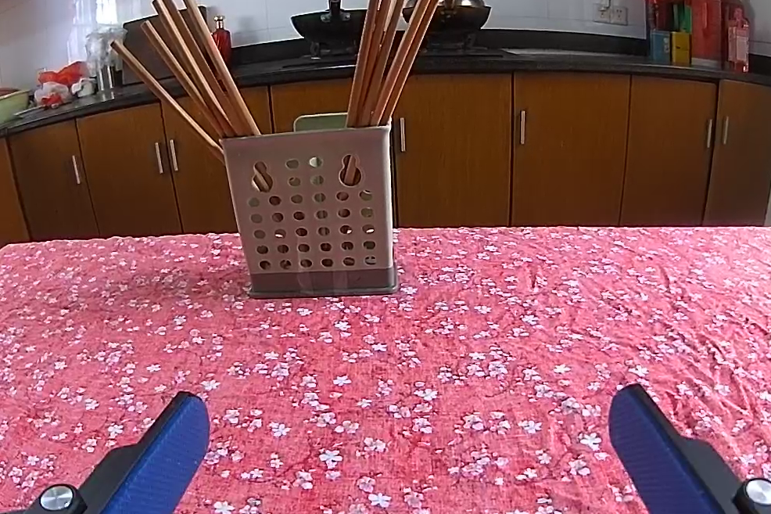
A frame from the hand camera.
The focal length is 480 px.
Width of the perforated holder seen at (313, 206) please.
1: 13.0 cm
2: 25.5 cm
1: 13.0 cm
